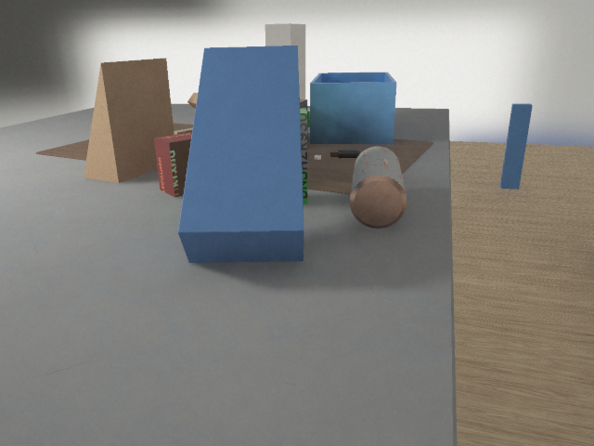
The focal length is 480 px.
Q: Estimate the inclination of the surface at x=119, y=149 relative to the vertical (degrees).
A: 0°
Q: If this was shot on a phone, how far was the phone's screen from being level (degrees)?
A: 69°
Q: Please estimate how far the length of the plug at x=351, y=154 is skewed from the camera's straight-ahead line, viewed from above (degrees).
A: 88°
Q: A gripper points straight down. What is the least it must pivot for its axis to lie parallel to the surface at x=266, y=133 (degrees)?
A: 55°
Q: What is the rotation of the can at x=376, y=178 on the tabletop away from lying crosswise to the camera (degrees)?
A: 82°
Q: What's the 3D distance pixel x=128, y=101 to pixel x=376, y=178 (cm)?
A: 35.9 cm
